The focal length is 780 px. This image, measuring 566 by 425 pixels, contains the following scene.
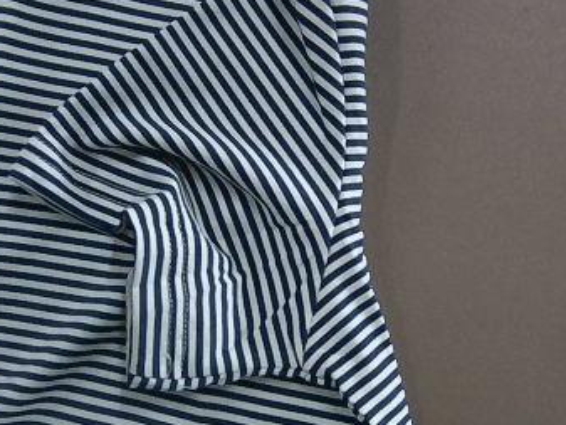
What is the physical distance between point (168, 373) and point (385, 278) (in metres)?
0.102

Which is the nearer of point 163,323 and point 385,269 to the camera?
point 163,323

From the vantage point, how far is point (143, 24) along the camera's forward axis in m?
0.355

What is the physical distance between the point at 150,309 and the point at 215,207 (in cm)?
5.6

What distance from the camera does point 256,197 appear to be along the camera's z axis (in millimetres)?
335

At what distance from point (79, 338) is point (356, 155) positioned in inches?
5.61

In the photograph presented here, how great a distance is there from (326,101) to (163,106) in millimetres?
74

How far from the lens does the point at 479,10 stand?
34.9 cm

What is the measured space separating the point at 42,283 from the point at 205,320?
77 millimetres

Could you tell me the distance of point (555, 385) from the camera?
0.331 m

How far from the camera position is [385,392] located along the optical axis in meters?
0.325

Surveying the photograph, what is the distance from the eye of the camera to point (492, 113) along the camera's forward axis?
34.4 cm

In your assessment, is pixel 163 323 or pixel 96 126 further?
pixel 96 126

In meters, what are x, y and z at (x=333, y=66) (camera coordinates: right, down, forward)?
(0.021, -0.061, 0.332)

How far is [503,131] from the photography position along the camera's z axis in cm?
34.3

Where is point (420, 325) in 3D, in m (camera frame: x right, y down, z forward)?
(0.061, 0.049, 0.338)

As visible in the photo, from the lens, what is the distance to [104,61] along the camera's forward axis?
35.5cm

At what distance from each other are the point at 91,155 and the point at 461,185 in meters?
0.164

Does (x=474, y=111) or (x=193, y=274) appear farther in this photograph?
(x=474, y=111)

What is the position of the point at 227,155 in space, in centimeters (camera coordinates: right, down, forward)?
(-2.3, -2.4, 33.1)

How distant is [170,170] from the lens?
333 mm
